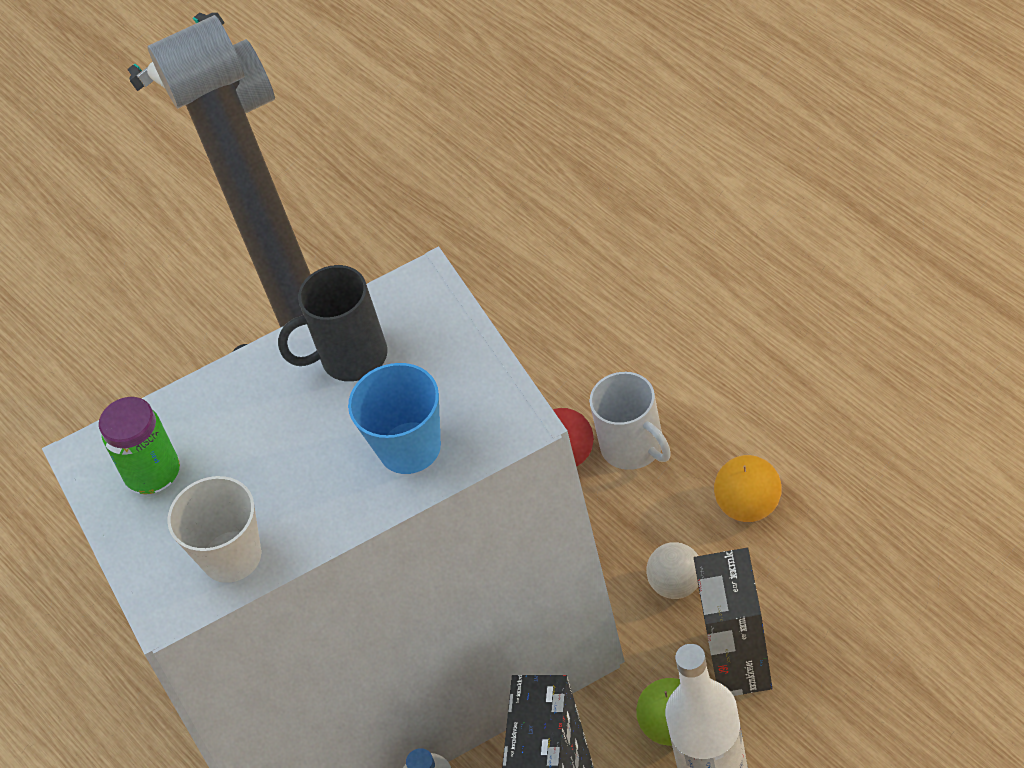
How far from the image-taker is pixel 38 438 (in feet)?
10.121

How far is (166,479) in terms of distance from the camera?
2395 mm

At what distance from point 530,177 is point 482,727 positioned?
34.07 inches

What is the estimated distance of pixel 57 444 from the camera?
246.6 centimetres

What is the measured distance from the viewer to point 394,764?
2647mm

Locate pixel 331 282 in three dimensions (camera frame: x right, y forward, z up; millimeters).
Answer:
(-187, 2428, 105)

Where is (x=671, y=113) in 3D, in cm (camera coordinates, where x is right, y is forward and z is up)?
(22.1, 324.6, 37.5)

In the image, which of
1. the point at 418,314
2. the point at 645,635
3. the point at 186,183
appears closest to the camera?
the point at 418,314

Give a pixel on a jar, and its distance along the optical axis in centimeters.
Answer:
[138, 445], 234.3 centimeters

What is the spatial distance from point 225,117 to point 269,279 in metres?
0.243

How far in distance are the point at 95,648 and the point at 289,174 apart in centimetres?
77.6

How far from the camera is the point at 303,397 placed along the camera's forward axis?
2451 mm

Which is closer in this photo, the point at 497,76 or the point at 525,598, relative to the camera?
the point at 525,598

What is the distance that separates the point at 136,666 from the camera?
9.341ft

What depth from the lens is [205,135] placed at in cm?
271.7

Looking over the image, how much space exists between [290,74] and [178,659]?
4.314ft

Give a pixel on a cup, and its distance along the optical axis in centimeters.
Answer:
[398,416], 239.6 centimeters

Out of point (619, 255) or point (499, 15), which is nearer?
point (619, 255)

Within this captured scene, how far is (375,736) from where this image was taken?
258.8 cm
